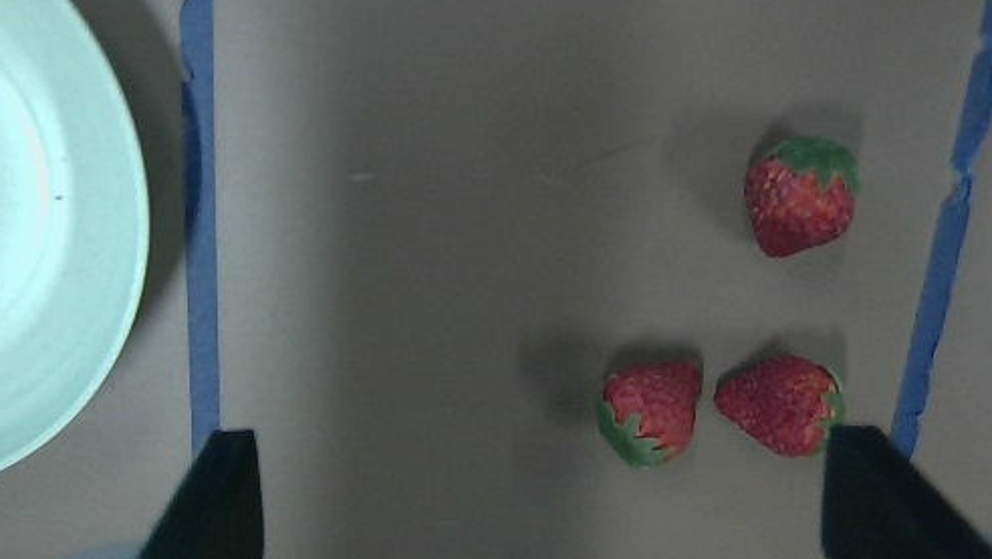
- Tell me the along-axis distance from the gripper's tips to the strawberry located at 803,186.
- 11.5 centimeters.
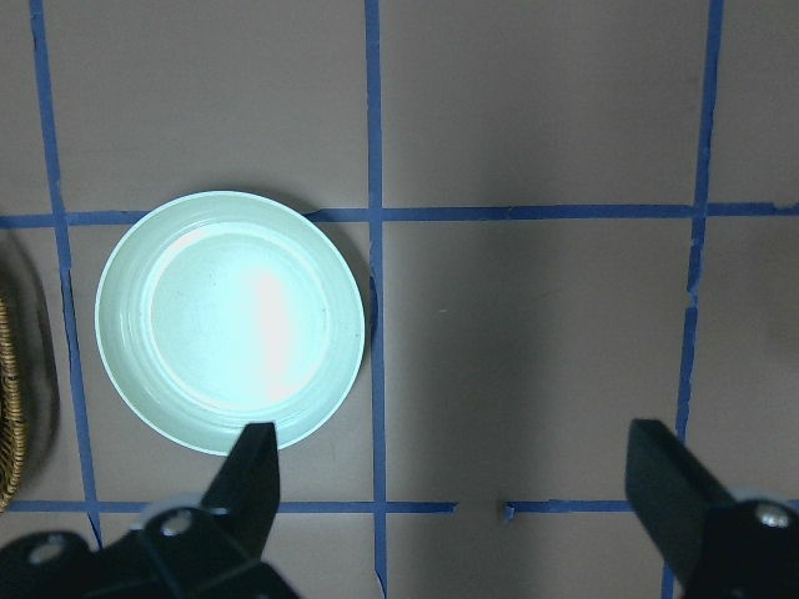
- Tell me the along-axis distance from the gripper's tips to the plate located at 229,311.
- 27.8 centimeters.
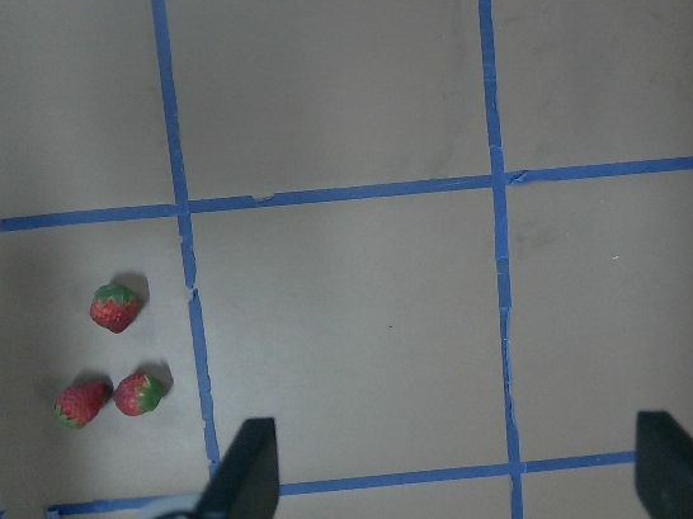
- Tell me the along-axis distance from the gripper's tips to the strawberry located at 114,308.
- 26.5 centimeters.
